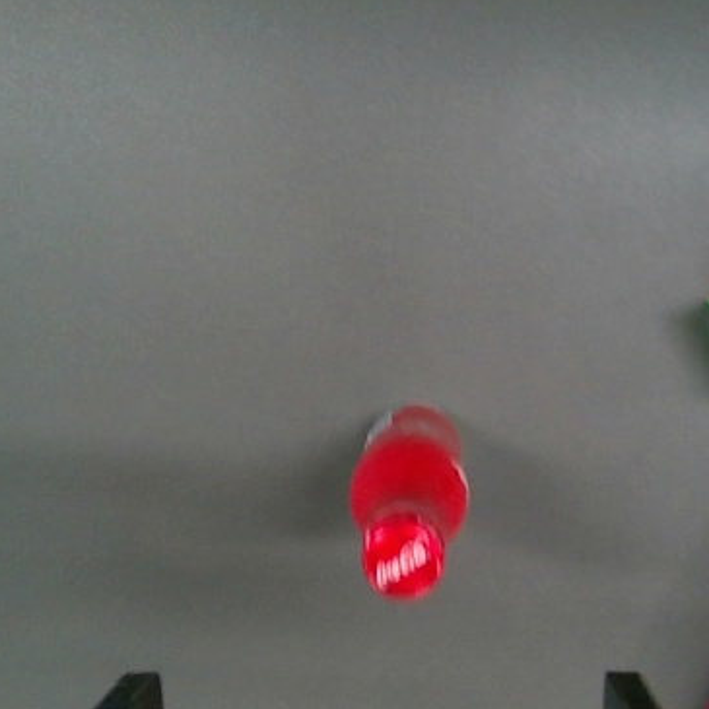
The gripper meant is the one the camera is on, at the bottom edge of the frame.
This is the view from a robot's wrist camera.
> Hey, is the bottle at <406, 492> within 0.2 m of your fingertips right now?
Yep.
